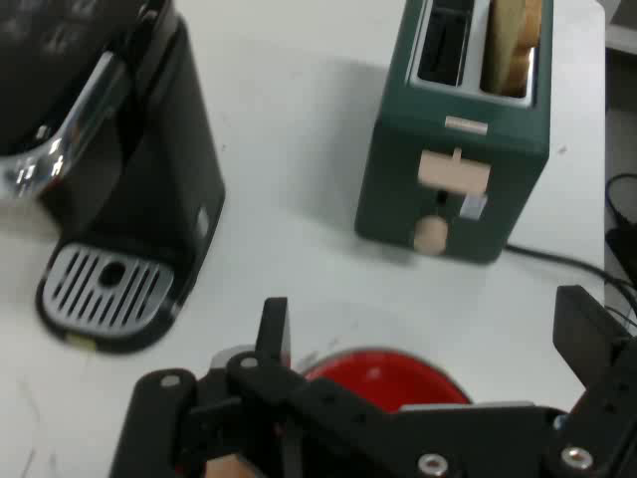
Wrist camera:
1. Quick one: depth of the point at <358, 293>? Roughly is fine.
about 53 centimeters
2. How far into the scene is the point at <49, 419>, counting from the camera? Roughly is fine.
about 46 centimeters
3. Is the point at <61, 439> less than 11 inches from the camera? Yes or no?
no
